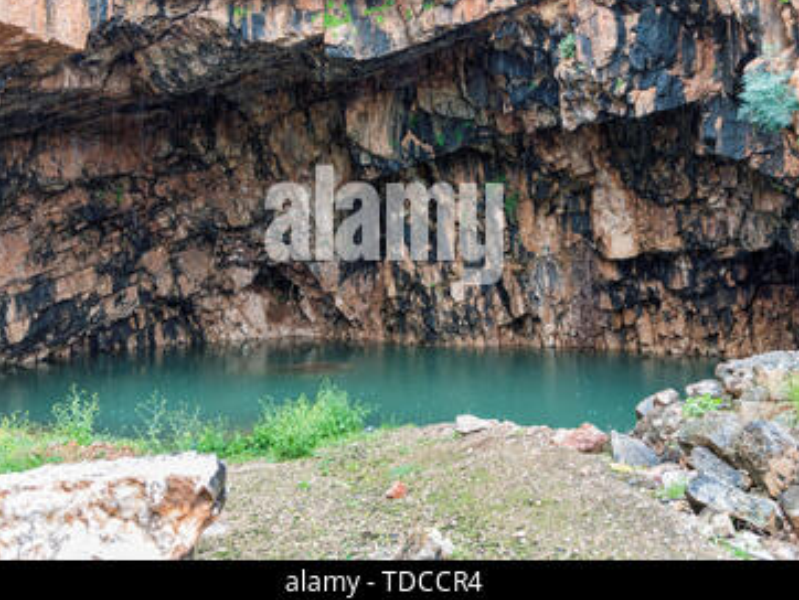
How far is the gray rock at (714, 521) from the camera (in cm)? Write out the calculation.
Opposite edges: (698, 519), (735, 528)
Actual size ≈ 27.0 cm
Size in the image = sqrt((735 - 698)^2 + (528 - 519)^2) = 38 px
Focal length ≈ 690 px
Depth = focal length * actual size / size in the image = 690 * 27.0 / 38 = 490.3 cm
